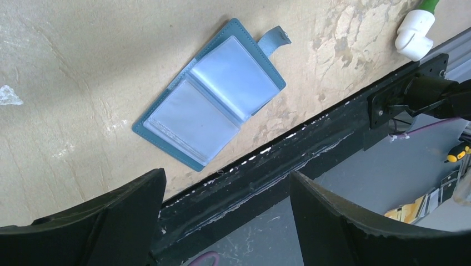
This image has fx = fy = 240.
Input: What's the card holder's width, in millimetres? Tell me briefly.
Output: The span of the card holder from edge to edge is 98mm.
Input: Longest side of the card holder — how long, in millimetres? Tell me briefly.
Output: The longest visible dimension of the card holder is 183mm.
